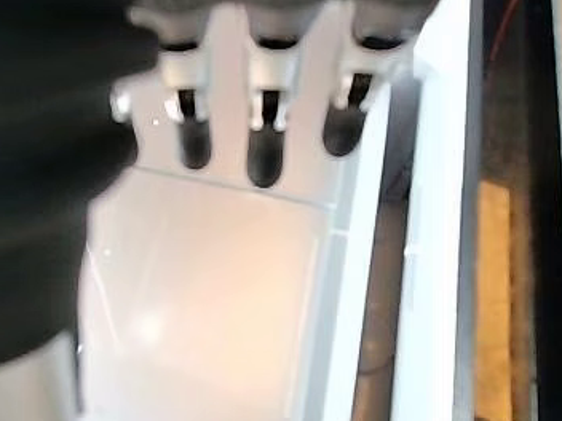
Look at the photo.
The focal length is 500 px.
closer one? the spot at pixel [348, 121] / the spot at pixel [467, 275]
The spot at pixel [348, 121].
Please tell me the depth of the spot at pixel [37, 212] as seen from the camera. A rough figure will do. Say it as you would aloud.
Six centimetres.
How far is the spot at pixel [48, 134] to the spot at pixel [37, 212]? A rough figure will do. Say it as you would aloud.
One centimetre.
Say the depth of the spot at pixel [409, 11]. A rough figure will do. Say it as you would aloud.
Ten centimetres.
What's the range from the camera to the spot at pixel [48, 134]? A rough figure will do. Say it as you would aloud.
Six centimetres.
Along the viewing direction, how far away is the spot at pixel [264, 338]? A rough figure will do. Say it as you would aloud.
Fifty-six centimetres.
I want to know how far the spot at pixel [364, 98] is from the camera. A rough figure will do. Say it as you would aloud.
Fifteen centimetres.
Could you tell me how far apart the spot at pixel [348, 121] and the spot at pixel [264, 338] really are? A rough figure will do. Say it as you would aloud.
Forty-four centimetres.
